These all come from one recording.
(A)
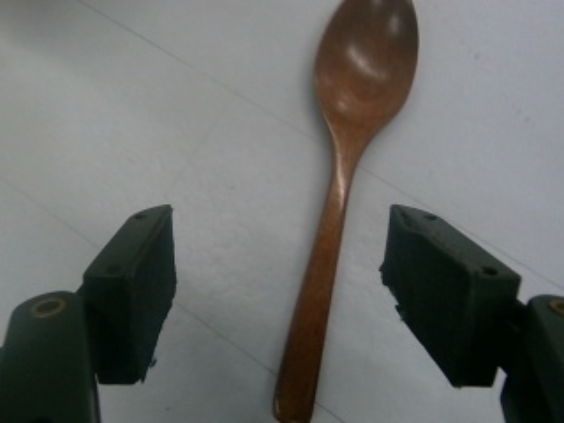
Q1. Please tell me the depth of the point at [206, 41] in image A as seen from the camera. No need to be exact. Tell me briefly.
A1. 7 in, roughly.

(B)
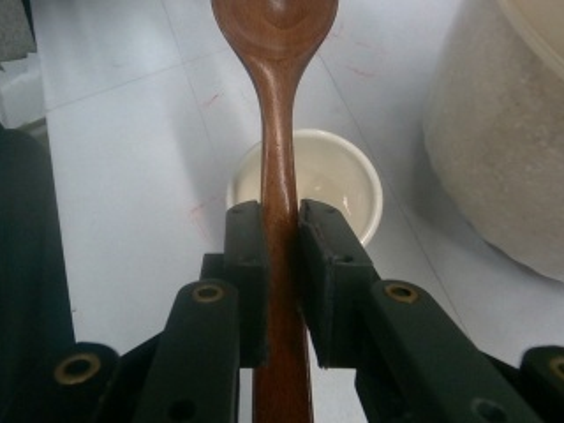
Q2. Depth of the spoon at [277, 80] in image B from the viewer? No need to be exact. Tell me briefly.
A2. Estimated at 4 in.

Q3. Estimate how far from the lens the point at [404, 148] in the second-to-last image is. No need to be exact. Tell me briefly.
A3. It's 7 in away.

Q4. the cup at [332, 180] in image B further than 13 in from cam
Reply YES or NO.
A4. NO.

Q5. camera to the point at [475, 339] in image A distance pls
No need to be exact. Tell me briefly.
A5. 3 in, roughly.

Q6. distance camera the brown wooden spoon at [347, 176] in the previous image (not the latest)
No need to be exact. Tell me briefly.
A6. 6 in, roughly.

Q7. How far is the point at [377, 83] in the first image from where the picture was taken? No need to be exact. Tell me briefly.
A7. 6 in, roughly.

